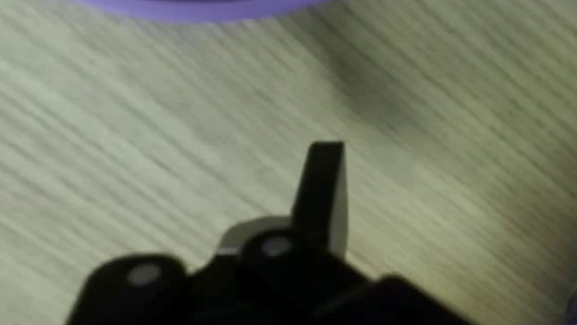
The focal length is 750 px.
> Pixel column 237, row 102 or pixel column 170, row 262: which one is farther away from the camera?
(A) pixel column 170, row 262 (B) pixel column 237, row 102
(B) pixel column 237, row 102
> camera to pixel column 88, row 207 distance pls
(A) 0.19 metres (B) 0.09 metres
(A) 0.19 metres
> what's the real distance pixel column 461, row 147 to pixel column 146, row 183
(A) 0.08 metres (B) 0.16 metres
(A) 0.08 metres
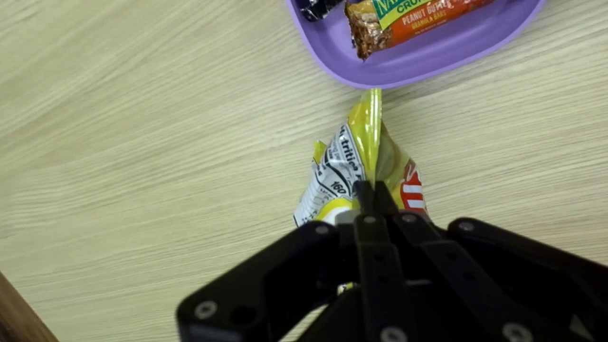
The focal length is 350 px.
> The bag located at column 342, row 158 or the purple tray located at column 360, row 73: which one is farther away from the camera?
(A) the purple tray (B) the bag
(A) the purple tray
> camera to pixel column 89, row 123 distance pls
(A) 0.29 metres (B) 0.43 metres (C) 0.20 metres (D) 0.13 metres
(B) 0.43 metres
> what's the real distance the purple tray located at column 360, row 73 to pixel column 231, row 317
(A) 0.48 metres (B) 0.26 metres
(B) 0.26 metres
